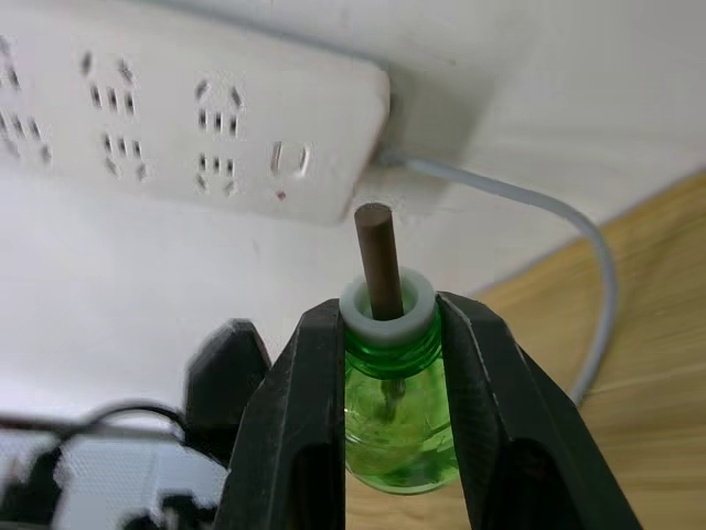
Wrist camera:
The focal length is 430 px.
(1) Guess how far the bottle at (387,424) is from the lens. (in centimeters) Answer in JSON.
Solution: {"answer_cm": 10}
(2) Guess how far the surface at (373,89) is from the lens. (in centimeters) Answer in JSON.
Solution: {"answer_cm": 18}
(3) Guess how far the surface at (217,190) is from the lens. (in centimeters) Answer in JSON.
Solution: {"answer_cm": 22}
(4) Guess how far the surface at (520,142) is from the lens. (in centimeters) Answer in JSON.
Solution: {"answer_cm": 23}
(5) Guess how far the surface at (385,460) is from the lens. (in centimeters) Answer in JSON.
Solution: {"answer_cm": 10}
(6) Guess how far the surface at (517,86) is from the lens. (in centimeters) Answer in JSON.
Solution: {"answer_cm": 20}
